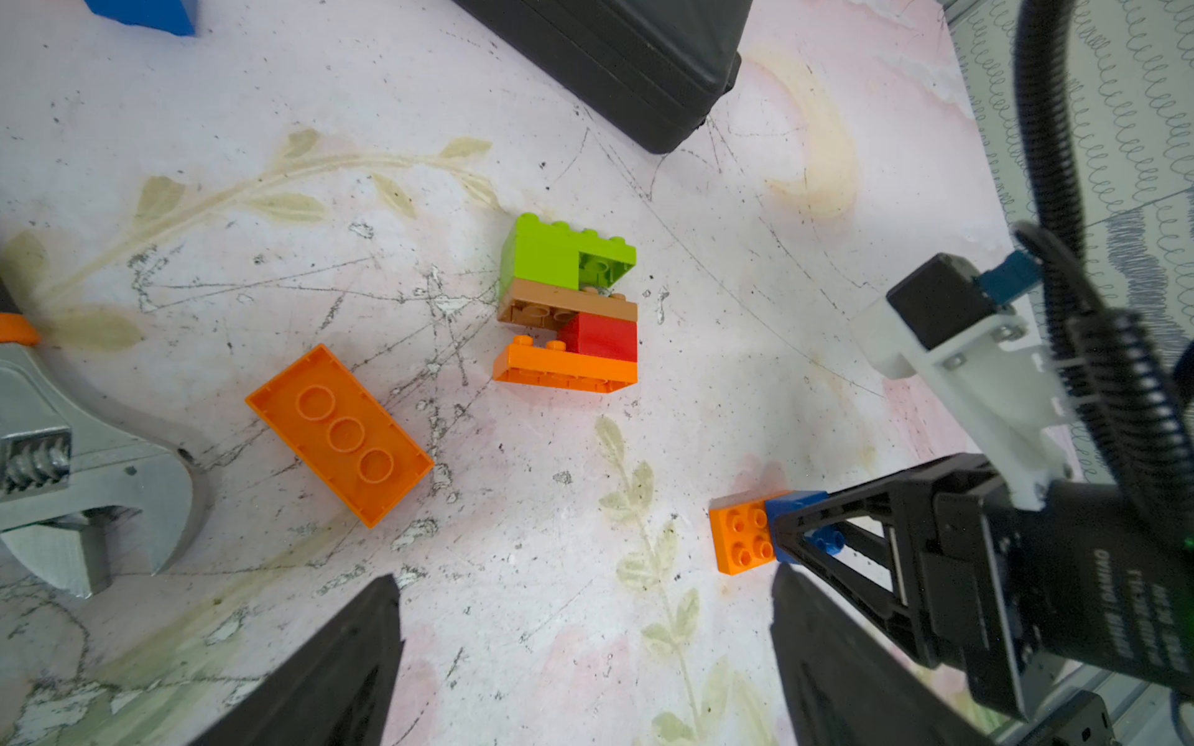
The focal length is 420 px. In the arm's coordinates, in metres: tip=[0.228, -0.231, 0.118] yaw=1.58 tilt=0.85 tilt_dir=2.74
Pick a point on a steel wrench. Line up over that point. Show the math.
Steel wrench: at (96, 466)
Where the gripper would land: (489, 549)
Error right in the picture: about -0.129 m
Error up in the picture: about 0.029 m
Picture right, in the arm's axes = (cos(yaw), sin(yaw)) = (cos(1.58), sin(1.58)) = (-0.009, 1.000)
Picture up, in the arm's axes = (-sin(yaw), cos(yaw)) = (-1.000, -0.009)
Move = error right * picture right + error up * picture up = -0.129 * (-0.009, 1.000) + 0.029 * (-1.000, -0.009) = (-0.028, -0.129) m
Target = tip + move = (0.228, -0.231) + (-0.028, -0.129) = (0.200, -0.360) m
Distance to move = sqrt((-0.028)^2 + (-0.129)^2) = 0.132 m
Lined up to begin with (within 0.02 m)? 0.132 >= 0.02, so no
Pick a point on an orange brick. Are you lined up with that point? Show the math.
Orange brick: at (340, 432)
Where the gripper would land: (489, 549)
Error right in the picture: about -0.064 m
Error up in the picture: about 0.044 m
Picture right, in the arm's axes = (cos(yaw), sin(yaw)) = (cos(1.58), sin(1.58)) = (-0.009, 1.000)
Picture up, in the arm's axes = (-sin(yaw), cos(yaw)) = (-1.000, -0.009)
Move = error right * picture right + error up * picture up = -0.064 * (-0.009, 1.000) + 0.044 * (-1.000, -0.009) = (-0.043, -0.064) m
Target = tip + move = (0.228, -0.231) + (-0.043, -0.064) = (0.185, -0.295) m
Distance to move = sqrt((-0.043)^2 + (-0.064)^2) = 0.077 m
Lined up (within 0.02 m)? 0.077 >= 0.02, so no
